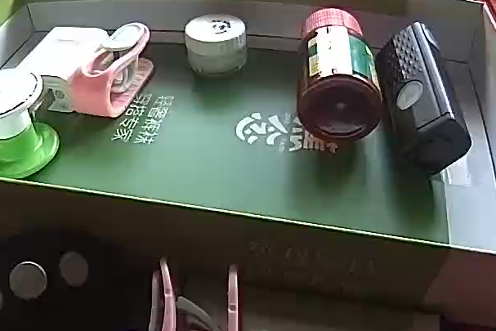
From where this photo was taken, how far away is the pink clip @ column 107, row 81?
19 cm
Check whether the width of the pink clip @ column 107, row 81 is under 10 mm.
no
